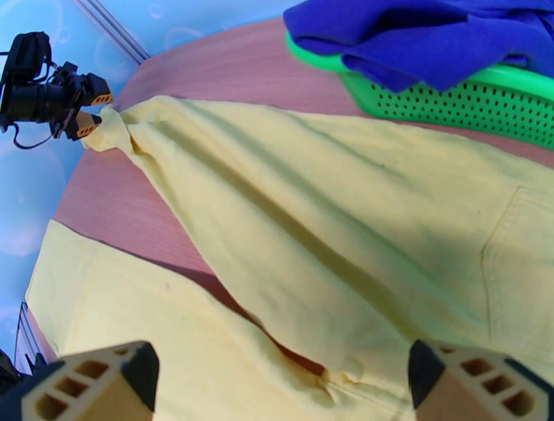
Input: Starting at the middle of the photo, does the path to the cloth at pixel (362, 237) head away from or towards the left border?
Output: away from
Input: For someone facing the lens head-on, which arm, left or right, would have to reach across their body to touch the cloth at pixel (362, 237)?
Output: right
Input: Which border of the frame, right or left, lies furthest from the basket at pixel (506, 101)?
Output: left
